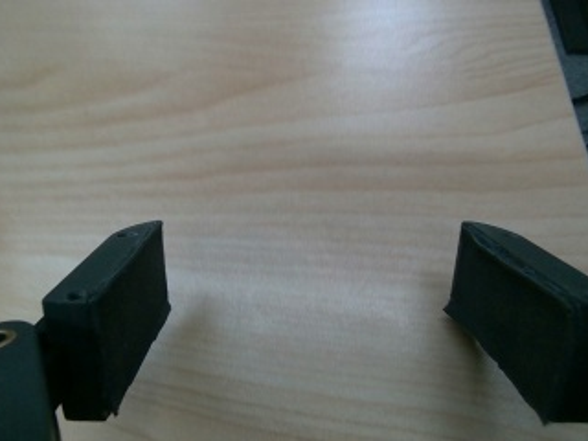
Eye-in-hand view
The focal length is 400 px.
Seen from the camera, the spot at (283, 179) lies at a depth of 13 cm.
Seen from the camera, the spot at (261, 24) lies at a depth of 17 cm.
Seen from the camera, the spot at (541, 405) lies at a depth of 7 cm.
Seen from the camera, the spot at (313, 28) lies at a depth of 17 cm.
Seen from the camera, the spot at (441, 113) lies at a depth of 14 cm.
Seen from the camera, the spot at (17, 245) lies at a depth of 12 cm.
